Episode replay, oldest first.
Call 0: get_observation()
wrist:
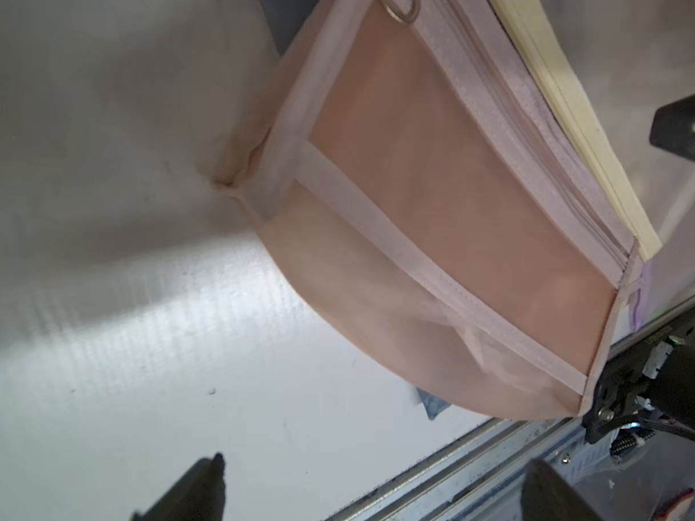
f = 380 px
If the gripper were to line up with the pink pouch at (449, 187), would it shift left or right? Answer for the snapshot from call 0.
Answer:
right
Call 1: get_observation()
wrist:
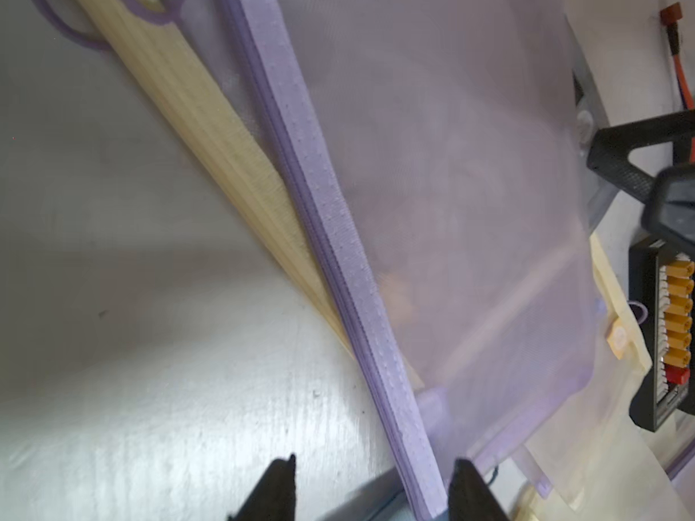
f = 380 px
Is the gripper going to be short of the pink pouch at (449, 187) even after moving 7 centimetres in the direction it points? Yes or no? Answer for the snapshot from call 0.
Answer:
yes
